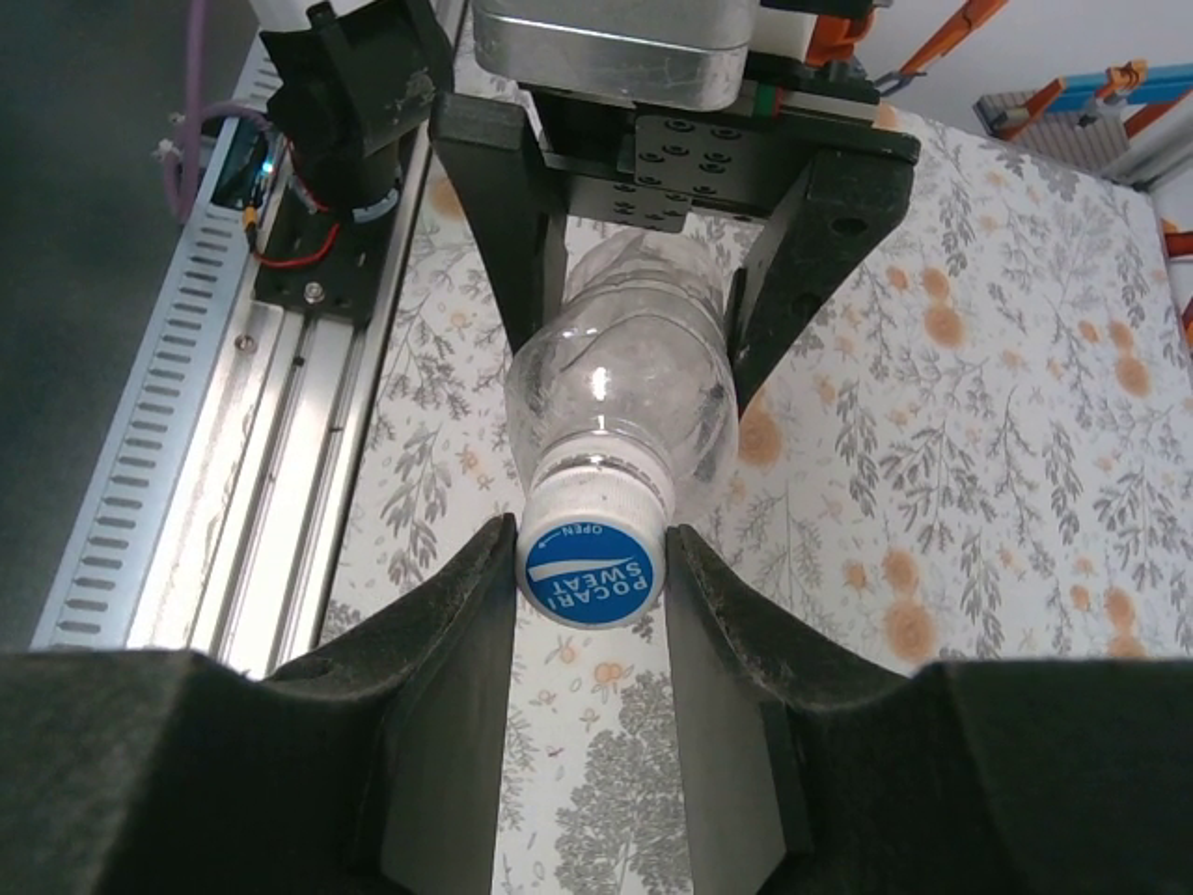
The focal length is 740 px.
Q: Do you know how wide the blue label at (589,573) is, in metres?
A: Approximately 0.024 m.
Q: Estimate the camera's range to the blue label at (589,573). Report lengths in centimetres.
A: Approximately 13.7 cm.
